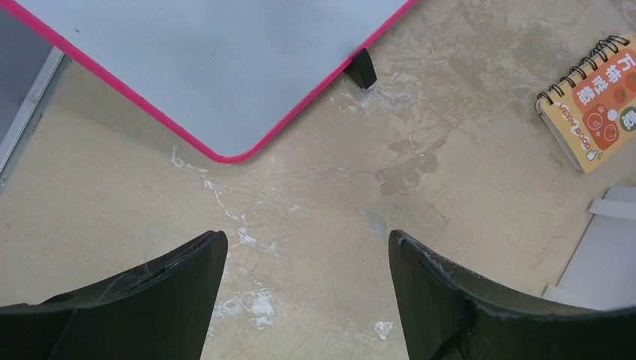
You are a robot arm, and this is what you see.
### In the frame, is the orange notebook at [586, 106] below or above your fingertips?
Above.

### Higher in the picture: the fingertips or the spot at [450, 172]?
The spot at [450, 172].

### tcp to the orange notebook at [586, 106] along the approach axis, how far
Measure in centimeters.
~15.6 centimeters.

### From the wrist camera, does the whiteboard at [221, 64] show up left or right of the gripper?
Left.

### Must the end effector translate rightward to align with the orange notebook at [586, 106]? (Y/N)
Y.

